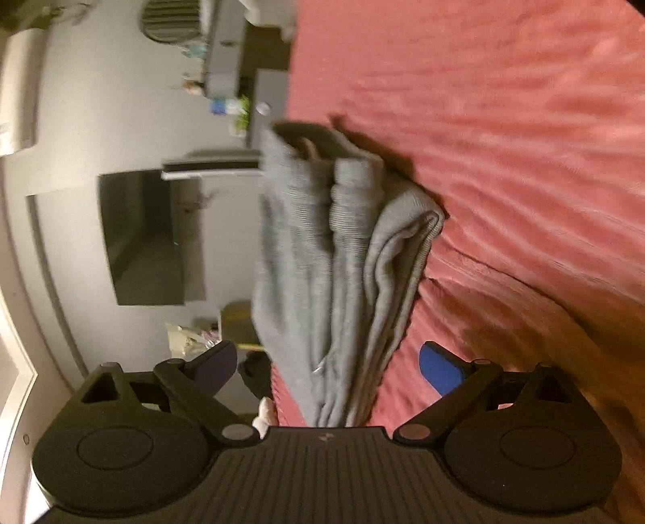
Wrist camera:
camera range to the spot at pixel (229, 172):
1.62 m
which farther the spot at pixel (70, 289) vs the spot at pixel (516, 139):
the spot at pixel (70, 289)
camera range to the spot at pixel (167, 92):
1.47 m
